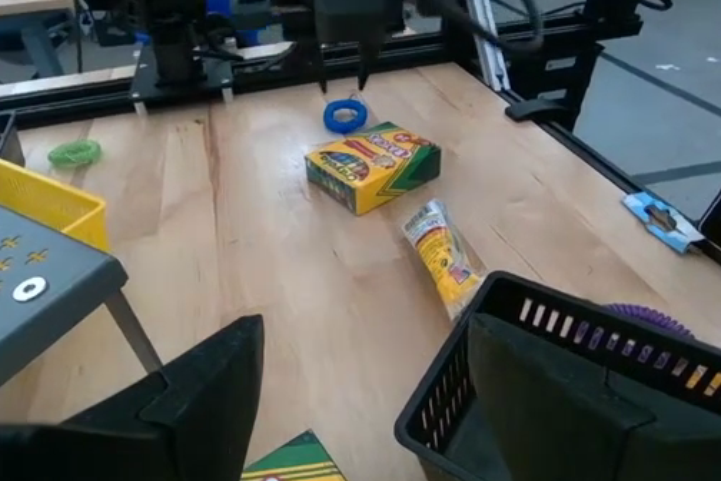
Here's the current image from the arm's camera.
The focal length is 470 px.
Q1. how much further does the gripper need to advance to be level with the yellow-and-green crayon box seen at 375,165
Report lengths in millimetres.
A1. 293mm

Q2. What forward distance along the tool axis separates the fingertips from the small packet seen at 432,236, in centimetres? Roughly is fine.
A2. 20cm

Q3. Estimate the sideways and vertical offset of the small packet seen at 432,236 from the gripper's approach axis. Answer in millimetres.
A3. 60mm right, then 37mm down

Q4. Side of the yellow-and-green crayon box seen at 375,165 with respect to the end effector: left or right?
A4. Right

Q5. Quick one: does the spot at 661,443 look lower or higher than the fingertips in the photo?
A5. Lower

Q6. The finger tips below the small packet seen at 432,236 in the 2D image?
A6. Yes

